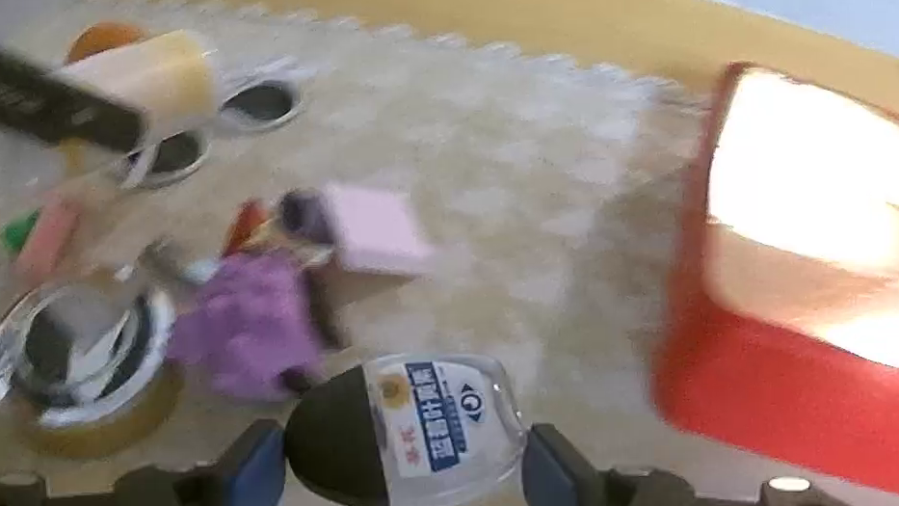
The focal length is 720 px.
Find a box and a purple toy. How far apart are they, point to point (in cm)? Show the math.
Box: at (864, 319), depth ≈ 30.2 cm
Purple toy: at (249, 332), depth ≈ 23.4 cm
Gap across the image ≈ 27.8 cm
Depth gap = 30.2 − 23.4 = 6.8 cm
Total distance = √(gap across the image² + depth gap²) = √(27.8² + 6.8²) = 28.6 cm
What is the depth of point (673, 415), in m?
0.254
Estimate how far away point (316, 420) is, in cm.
14.9
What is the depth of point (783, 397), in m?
0.222
